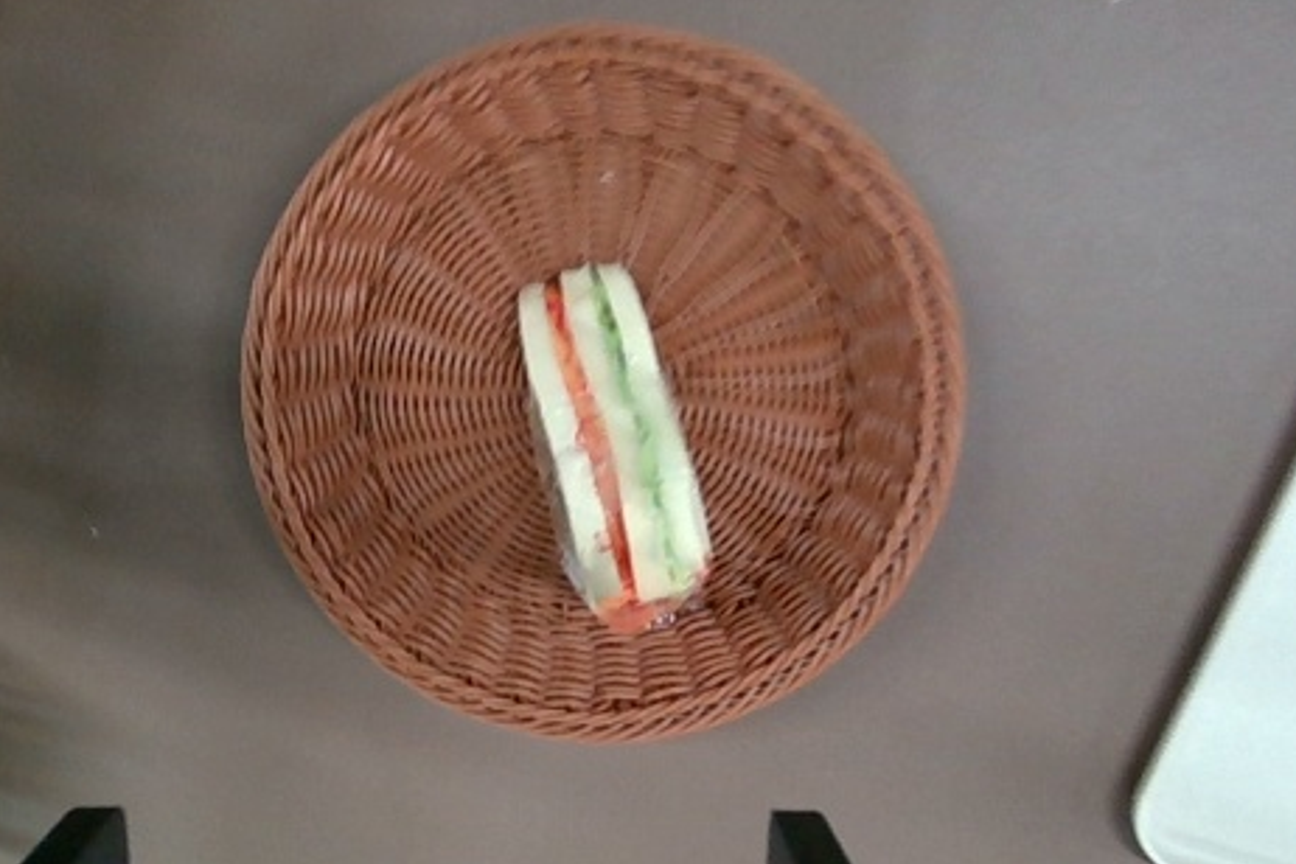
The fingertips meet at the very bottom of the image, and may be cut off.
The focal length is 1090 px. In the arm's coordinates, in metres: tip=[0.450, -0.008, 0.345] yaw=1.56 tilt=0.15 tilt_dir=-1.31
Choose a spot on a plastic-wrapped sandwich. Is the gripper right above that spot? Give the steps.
Plastic-wrapped sandwich: at (632, 531)
Going straight down, the gripper lands at: (595, 486)
Gap right in the picture ≈ 0.014 m
Gap up in the picture ≈ -0.014 m
Picture right, in the arm's axes = (cos(yaw), sin(yaw)) = (cos(1.56), sin(1.56)) = (0.011, 1.000)
Picture up, in the arm's axes = (-sin(yaw), cos(yaw)) = (-1.000, 0.011)
Move = gap right · picture right + gap up · picture up = 0.014 · (0.011, 1.000) + (-0.014) · (-1.000, 0.011) = (0.014, 0.014) m
Target = tip + move = (0.450, -0.008) + (0.014, 0.014) = (0.464, 0.006) m
Distance to move = √(0.014² + 0.014²) = 0.01980 m
Lined up (within 0.02 m)? 0.01980 < 0.02, so yes
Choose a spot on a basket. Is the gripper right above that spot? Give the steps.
Basket: at (671, 155)
Going straight down, the gripper lands at: (595, 486)
Gap right in the picture ≈ 0.025 m
Gap up in the picture ≈ 0.123 m
Picture right, in the arm's axes = (cos(yaw), sin(yaw)) = (cos(1.56), sin(1.56)) = (0.011, 1.000)
Picture up, in the arm's axes = (-sin(yaw), cos(yaw)) = (-1.000, 0.011)
Move = gap right · picture right + gap up · picture up = 0.025 · (0.011, 1.000) + 0.123 · (-1.000, 0.011) = (-0.123, 0.026) m
Target = tip + move = (0.450, -0.008) + (-0.123, 0.026) = (0.327, 0.018) m
Distance to move = √((-0.123)² + 0.026²) = 0.126 m
Lined up (within 0.02 m)? 0.126 ≥ 0.02, so no
